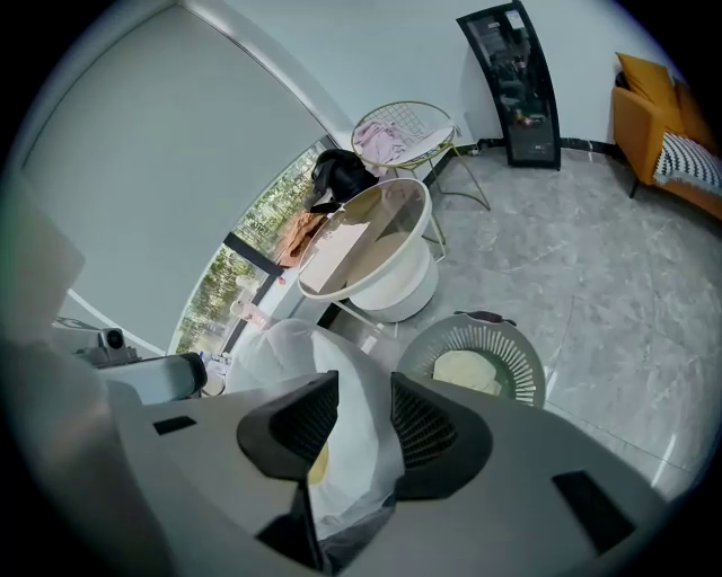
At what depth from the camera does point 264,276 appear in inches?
42.42

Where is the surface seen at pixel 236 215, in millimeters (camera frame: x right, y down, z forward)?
(-692, -404, 749)

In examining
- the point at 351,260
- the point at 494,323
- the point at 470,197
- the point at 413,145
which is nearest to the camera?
the point at 494,323

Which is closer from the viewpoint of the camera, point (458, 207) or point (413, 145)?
point (413, 145)

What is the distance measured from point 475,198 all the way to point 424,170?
554mm

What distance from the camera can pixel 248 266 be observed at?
1.078m

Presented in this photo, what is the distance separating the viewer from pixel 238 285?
1088 millimetres

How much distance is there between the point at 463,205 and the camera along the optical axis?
37.54 inches

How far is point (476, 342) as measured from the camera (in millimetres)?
392

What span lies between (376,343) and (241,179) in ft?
3.701

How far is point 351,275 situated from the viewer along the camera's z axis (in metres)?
0.494

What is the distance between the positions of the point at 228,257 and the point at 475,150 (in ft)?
7.345

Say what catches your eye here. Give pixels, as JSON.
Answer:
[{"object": "slatted basket", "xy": [525, 361]}]

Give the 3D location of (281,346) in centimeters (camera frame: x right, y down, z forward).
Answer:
(-33.5, 22.8, 63.1)

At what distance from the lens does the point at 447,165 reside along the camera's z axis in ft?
4.360

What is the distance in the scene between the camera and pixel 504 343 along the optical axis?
1.092 feet

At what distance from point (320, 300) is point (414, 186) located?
0.509 m

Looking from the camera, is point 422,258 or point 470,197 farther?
point 470,197
